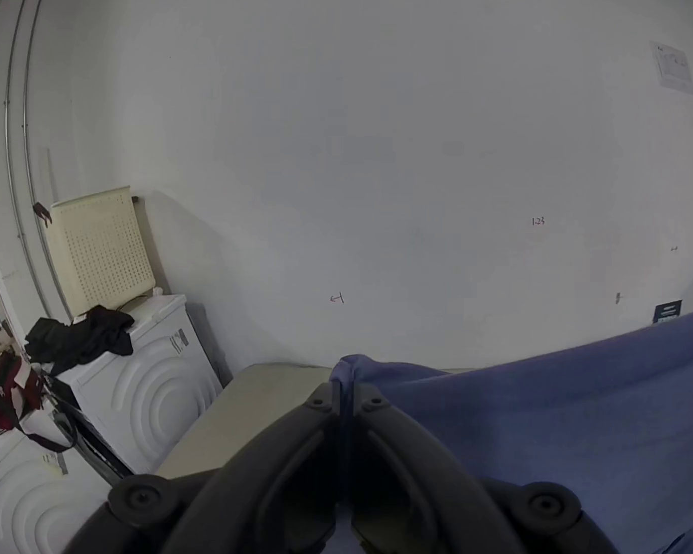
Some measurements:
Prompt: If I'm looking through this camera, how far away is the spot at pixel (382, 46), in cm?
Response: It's roughly 60.0 centimetres from the lens.

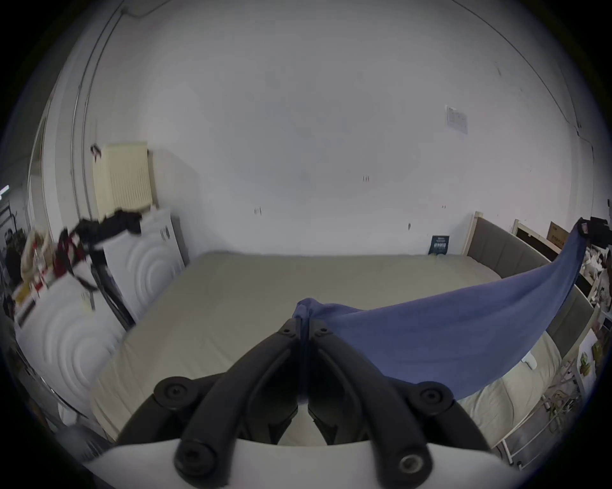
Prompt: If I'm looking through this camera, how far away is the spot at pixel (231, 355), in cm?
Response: It's roughly 48.6 centimetres from the lens.

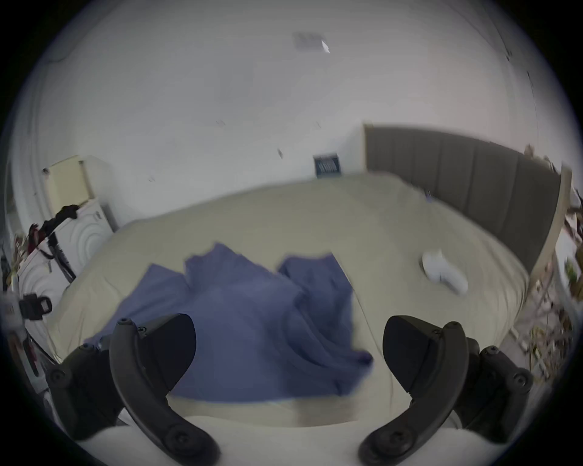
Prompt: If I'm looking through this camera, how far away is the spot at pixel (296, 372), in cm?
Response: It's roughly 20.7 centimetres from the lens.

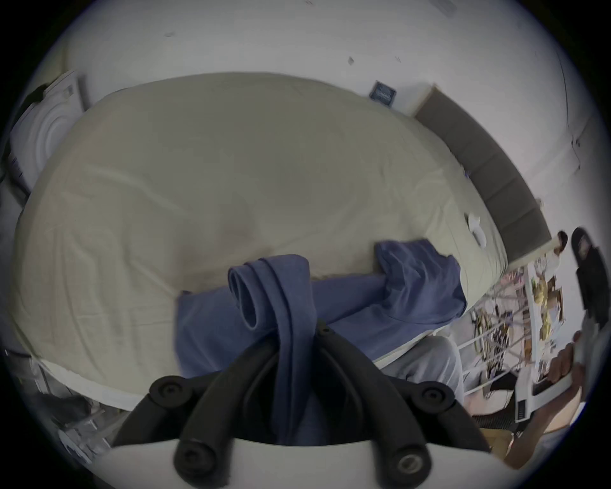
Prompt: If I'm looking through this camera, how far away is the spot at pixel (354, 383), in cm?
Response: It's roughly 5.3 centimetres from the lens.

